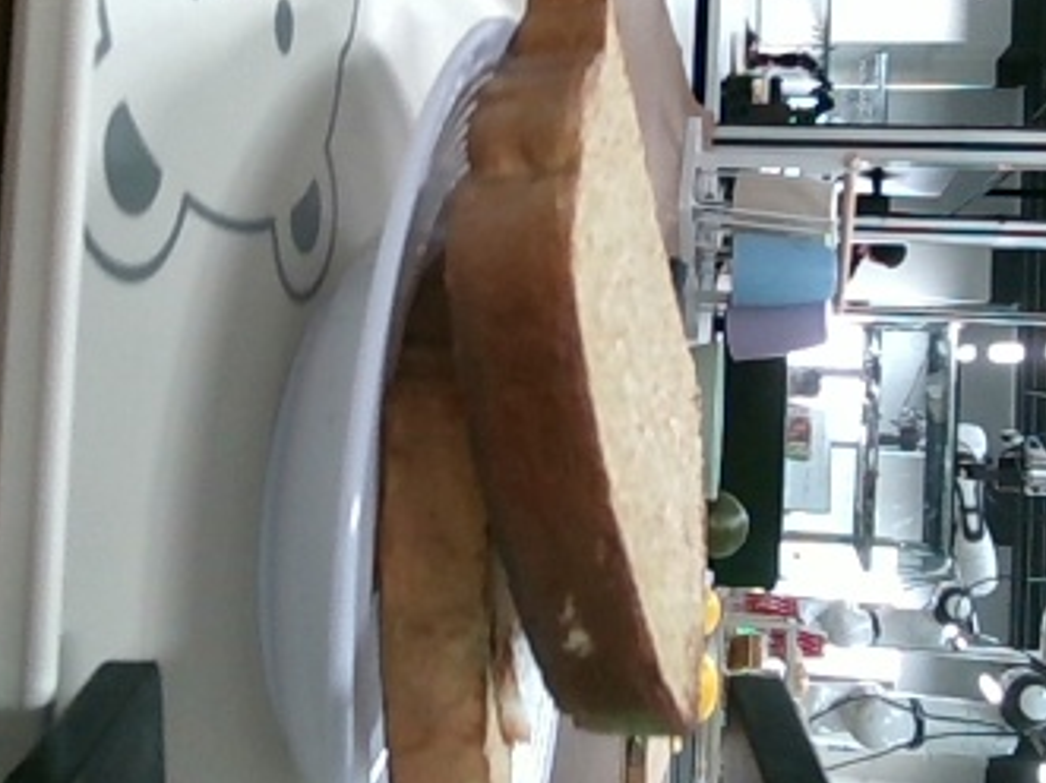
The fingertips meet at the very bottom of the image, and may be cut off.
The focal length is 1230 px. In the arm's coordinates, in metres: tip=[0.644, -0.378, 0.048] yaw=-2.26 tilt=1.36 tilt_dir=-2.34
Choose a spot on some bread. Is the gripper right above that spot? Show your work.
Bread: pixel (447, 636)
Where the gripper would land: (93, 722)
Offset right in the picture ≈ 0.032 m
Offset up in the picture ≈ 0.002 m
Picture right, in the arm's axes = (cos(yaw), sin(yaw)) = (cos(-2.26), sin(-2.26)) = (-0.636, -0.772)
Picture up, in the arm's axes = (-sin(yaw), cos(yaw)) = (0.772, -0.636)
Move = offset right * picture right + offset up * picture up = 0.032 * (-0.636, -0.772) + 0.002 * (0.772, -0.636) = (-0.019, -0.026) m
Goal = tip + move = (0.644, -0.378) + (-0.019, -0.026) = (0.625, -0.404) m
Distance to move = sqrt((-0.019)^2 + (-0.026)^2) = 0.032 m
Lined up (within 0.02 m)? 0.032 >= 0.02, so no
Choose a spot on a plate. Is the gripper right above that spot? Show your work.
Plate: pixel (339, 746)
Where the gripper would land: (93, 722)
Offset right in the picture ≈ 0.010 m
Offset up in the picture ≈ -0.006 m
Picture right, in the arm's axes = (cos(yaw), sin(yaw)) = (cos(-2.26), sin(-2.26)) = (-0.636, -0.772)
Picture up, in the arm's axes = (-sin(yaw), cos(yaw)) = (0.772, -0.636)
Move = offset right * picture right + offset up * picture up = 0.010 * (-0.636, -0.772) + (-0.006) * (0.772, -0.636) = (-0.011, -0.004) m
Goal = tip + move = (0.644, -0.378) + (-0.011, -0.004) = (0.633, -0.382) m
Distance to move = sqrt((-0.011)^2 + (-0.004)^2) = 0.012 m
Lined up (within 0.02 m)? 0.012 < 0.02, so yes
